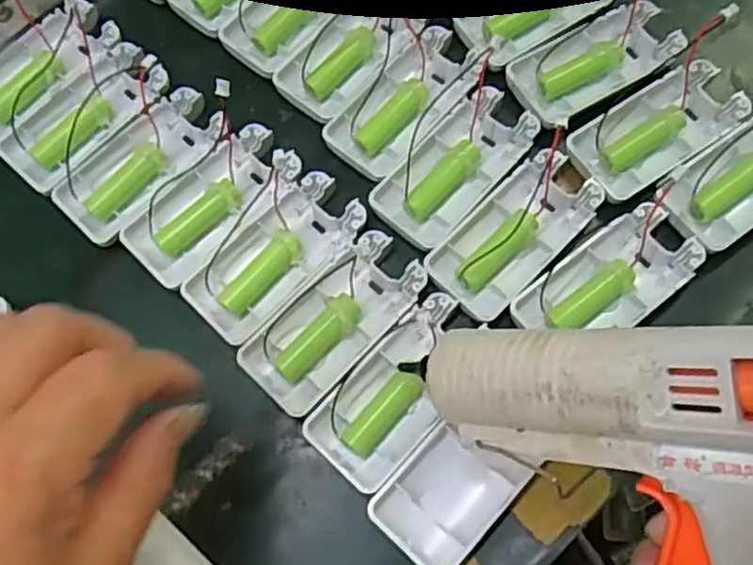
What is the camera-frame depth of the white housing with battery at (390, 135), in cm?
37.8
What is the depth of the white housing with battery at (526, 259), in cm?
35.1
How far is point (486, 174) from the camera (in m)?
0.36
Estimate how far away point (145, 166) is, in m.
0.37
